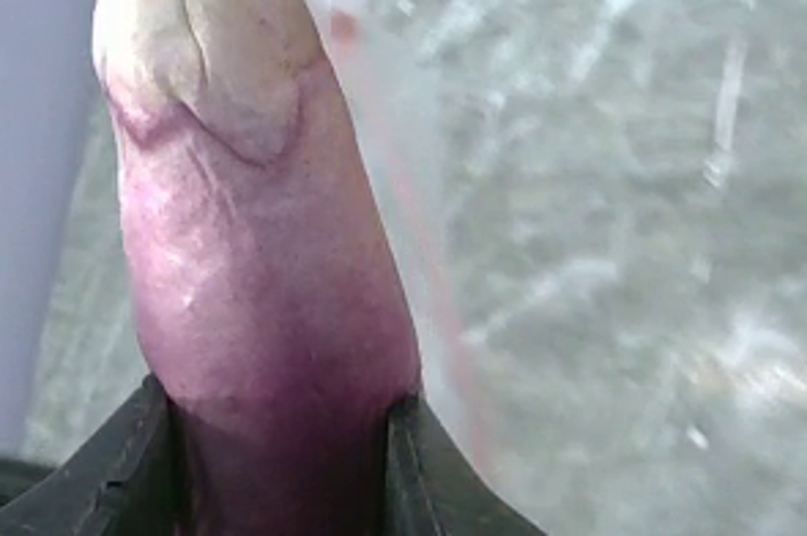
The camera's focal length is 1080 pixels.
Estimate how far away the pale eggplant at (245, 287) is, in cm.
13.3
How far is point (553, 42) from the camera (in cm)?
43.1
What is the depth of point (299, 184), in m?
0.125
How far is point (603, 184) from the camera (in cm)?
39.7
